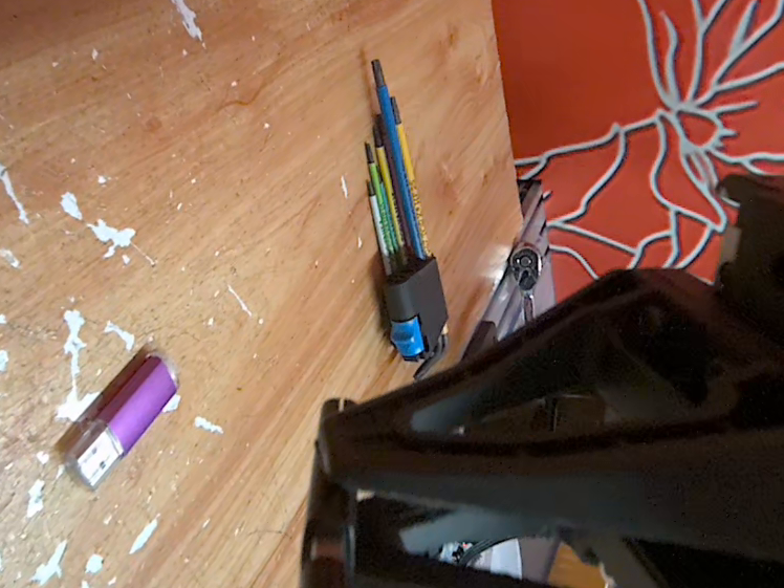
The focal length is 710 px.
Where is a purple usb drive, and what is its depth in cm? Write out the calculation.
Position in the image: (143, 393)
Endpoints: (74, 469), (169, 367)
Size in the image = sqrt((169 - 74)^2 + (469 - 367)^2) = 139 px
Actual size: about 4.6 cm
Depth = focal length * actual size / size in the image = 710 * 4.6 / 139 = 23.5 cm
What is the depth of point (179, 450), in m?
0.280
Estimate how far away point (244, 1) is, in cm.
31.0
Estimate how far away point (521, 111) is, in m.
0.725
